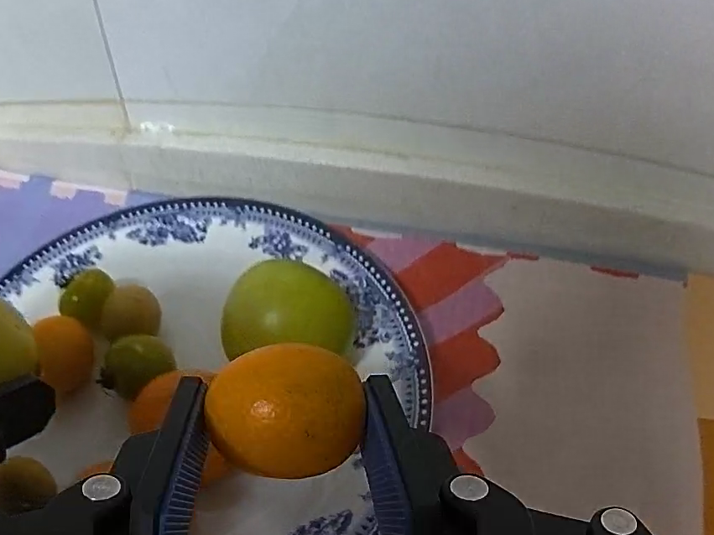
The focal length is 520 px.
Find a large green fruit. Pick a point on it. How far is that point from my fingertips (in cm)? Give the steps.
Where the fingertips would meet: at (288, 393), depth ≈ 12.9 cm
Large green fruit: at (278, 300), depth ≈ 17.5 cm
Ahead = object depth - fingertip depth = 17.5 - 12.9 = 4.6 cm
Right of the fingertips ≈ -0.3 cm
Down from the fingertips ≈ -2.0 cm
Distance = √(ahead² + right² + down²) = √(4.6² + (-0.3)² + (-2.0)²) = 5.0 cm
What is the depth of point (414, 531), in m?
0.069
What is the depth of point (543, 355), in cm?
19.5
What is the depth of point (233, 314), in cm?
18.3
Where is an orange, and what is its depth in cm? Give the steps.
Pixel: (287, 406)
Opposite edges: (205, 410), (364, 410)
Apparent span = 364 - 205 = 159 px
Actual span ≈ 3.4 cm
Distance = focal length × actual span / apparent span = 520 × 3.4 / 159 = 11.1 cm
